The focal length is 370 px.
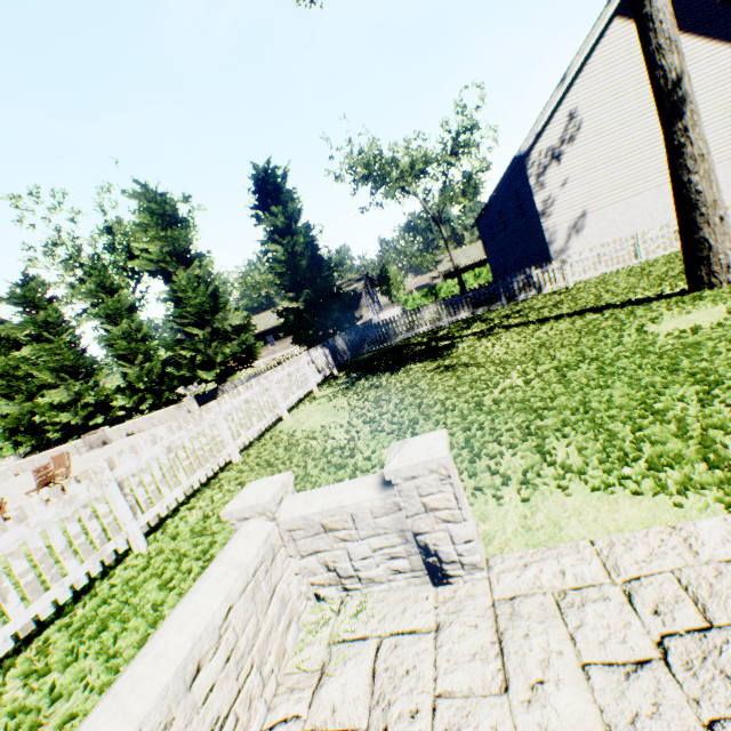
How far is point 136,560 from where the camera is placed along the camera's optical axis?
5.04 m

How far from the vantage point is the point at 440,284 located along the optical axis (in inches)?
1610

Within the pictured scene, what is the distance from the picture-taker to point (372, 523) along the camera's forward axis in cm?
267

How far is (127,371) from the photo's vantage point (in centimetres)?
2261

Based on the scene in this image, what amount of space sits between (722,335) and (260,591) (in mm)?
6354

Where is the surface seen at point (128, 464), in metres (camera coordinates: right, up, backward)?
(-3.53, -1.47, -5.44)

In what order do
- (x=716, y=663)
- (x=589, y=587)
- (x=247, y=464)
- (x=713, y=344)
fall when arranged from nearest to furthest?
(x=716, y=663), (x=589, y=587), (x=713, y=344), (x=247, y=464)

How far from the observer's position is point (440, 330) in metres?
16.7

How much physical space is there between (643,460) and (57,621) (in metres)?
6.23

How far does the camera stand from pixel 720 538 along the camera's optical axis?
2.20m

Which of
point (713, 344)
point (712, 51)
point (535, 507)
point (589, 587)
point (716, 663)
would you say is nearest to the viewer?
point (716, 663)

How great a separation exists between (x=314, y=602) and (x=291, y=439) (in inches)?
204

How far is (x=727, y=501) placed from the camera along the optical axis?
96.5 inches

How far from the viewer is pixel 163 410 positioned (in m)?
20.9

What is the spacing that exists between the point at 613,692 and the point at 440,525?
1.12m

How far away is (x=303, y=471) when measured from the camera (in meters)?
5.84

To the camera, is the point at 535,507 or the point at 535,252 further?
the point at 535,252

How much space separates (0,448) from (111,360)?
1548 cm

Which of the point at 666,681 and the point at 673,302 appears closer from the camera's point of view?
the point at 666,681

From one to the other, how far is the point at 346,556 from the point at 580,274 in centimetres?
1762

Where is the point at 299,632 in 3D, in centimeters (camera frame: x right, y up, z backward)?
(-48, -196, -268)

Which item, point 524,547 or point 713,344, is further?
point 713,344

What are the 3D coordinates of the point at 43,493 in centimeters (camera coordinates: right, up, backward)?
(-1139, -455, -1295)
